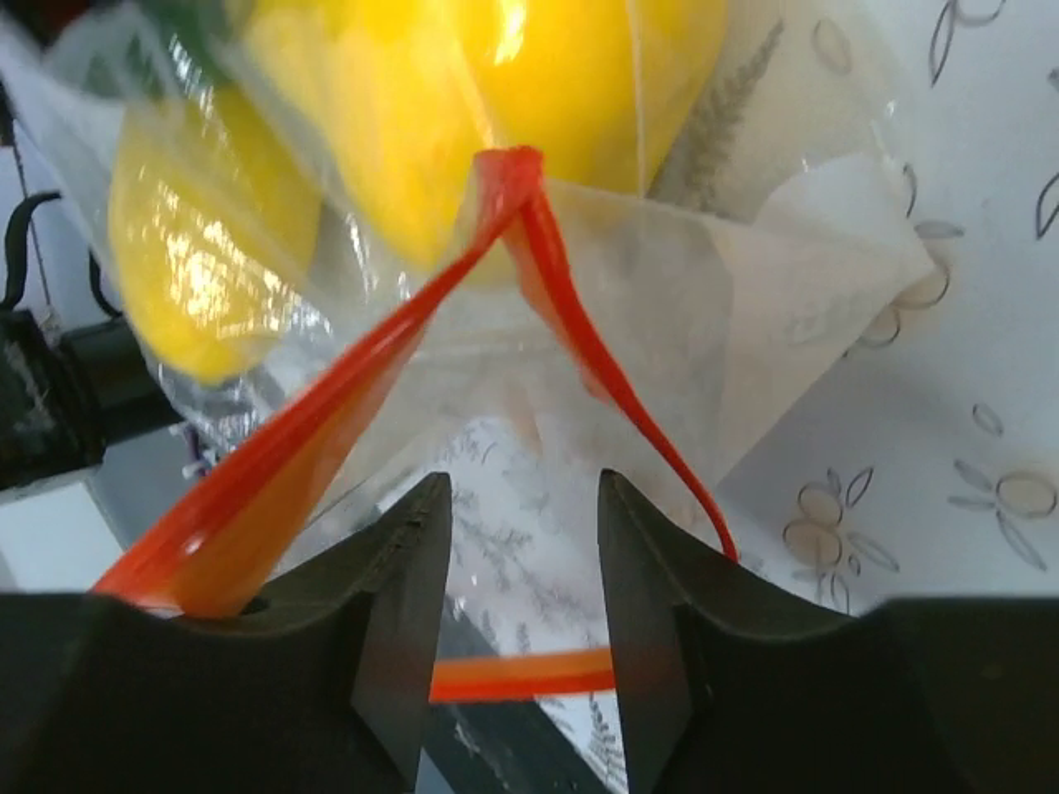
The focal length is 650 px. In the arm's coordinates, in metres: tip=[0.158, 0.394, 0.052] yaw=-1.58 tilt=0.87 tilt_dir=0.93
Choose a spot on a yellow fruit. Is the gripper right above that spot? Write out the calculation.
Yellow fruit: pixel (174, 207)
Where the gripper would land: (615, 439)
Error right in the image ≈ -0.104 m
Error up in the image ≈ 0.057 m
Image right, in the arm's axes = (cos(yaw), sin(yaw)) = (cos(-1.58), sin(-1.58)) = (-0.009, -1.000)
Image up, in the arm's axes = (-sin(yaw), cos(yaw)) = (1.000, -0.009)
Move = error right × image right + error up × image up = -0.104 × (-0.009, -1.000) + 0.057 × (1.000, -0.009) = (0.058, 0.103) m
New position = tip + move = (0.158, 0.394) + (0.058, 0.103) = (0.216, 0.497) m
Distance to move = √(0.058² + 0.103²) = 0.118 m
Lined up (within 0.02 m)? 0.118 ≥ 0.02, so no
